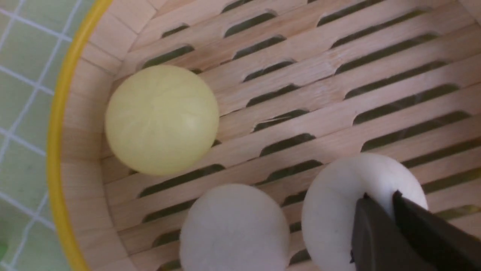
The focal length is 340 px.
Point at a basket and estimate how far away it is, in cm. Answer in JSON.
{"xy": [343, 77], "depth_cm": 18.9}
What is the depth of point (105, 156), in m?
0.203
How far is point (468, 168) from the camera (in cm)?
16.8
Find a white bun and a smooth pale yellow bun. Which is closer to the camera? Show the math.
White bun: at (369, 173), depth ≈ 12.7 cm
Smooth pale yellow bun: at (162, 109), depth ≈ 17.0 cm
Comparison: 12.7 < 17.0
Closer to the camera: white bun
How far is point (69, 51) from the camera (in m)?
0.177
